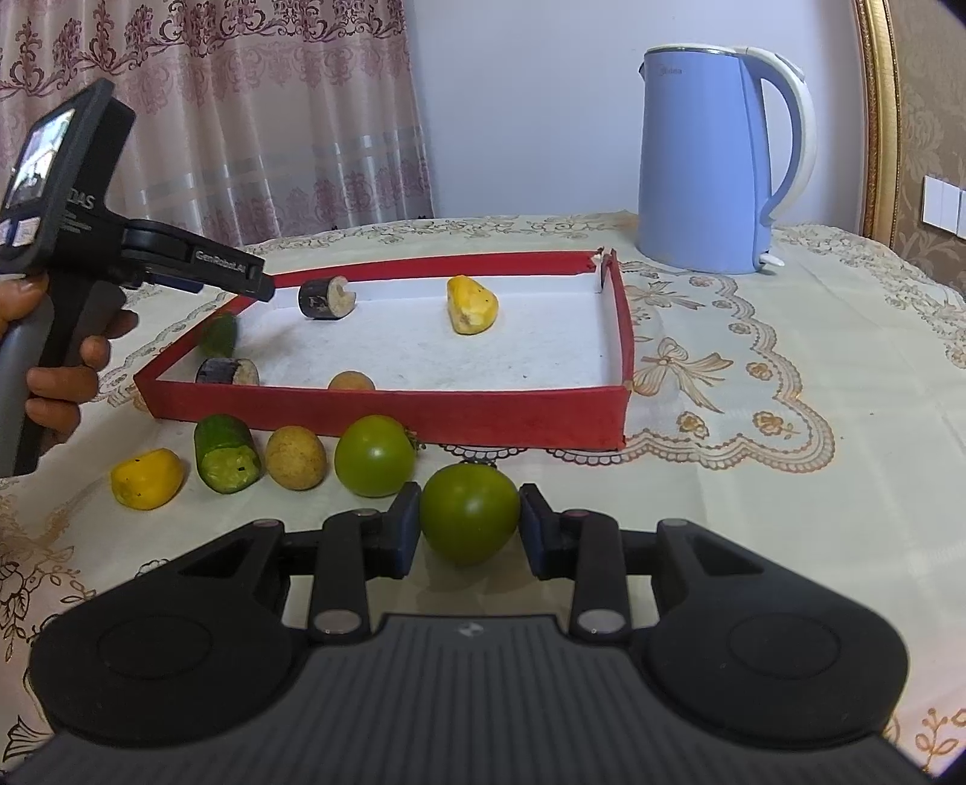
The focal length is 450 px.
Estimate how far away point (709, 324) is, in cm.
29.4
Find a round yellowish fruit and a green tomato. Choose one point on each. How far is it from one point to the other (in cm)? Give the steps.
Round yellowish fruit: at (296, 462), depth ≈ 18.7 cm
Green tomato: at (374, 451), depth ≈ 17.9 cm
Offset across the image ≈ 3.8 cm
Depth offset = 18.7 − 17.9 = 0.8 cm
Distance = √(offset across the image² + depth offset²) = √(3.8² + 0.8²) = 3.9 cm
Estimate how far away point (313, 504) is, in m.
0.190
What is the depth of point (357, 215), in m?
1.280
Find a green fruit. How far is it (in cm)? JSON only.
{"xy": [468, 502], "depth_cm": 12.6}
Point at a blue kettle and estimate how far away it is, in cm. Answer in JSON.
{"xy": [709, 205], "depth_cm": 36.2}
